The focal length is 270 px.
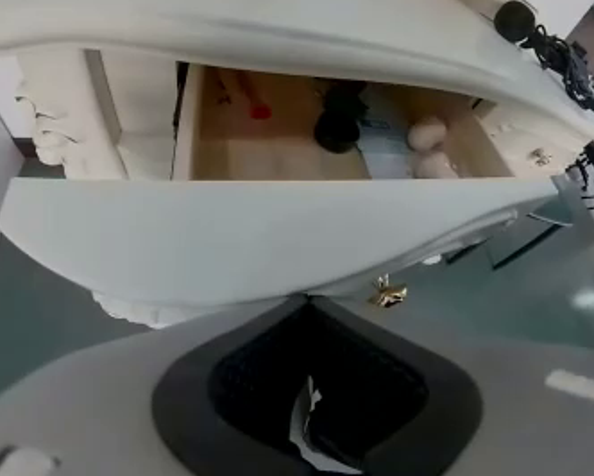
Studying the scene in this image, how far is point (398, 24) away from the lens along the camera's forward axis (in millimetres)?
166

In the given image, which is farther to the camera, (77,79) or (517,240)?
(517,240)

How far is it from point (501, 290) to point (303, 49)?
1391 mm

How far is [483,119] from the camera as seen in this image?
0.265 meters

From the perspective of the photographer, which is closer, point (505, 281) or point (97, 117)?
point (97, 117)

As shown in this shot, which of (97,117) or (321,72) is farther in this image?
(97,117)

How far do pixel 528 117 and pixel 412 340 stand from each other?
0.373 metres

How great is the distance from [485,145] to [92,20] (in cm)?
36.1

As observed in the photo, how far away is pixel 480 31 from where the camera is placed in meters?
0.267

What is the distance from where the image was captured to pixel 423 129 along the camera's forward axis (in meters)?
0.292

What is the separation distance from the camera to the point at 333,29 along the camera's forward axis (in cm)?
12.9

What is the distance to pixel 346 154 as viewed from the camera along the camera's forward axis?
28.0 cm

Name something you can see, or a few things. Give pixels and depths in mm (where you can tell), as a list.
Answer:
- drawer (263,149): 255 mm
- gold knob (389,294)

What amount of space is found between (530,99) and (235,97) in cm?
34.4

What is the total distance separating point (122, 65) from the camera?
0.160 meters

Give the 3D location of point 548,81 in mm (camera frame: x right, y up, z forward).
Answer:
(410, 227, 286)

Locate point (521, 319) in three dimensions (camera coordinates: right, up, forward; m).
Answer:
(1.036, -0.437, 1.071)

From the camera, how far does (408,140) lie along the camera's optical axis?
0.306 m
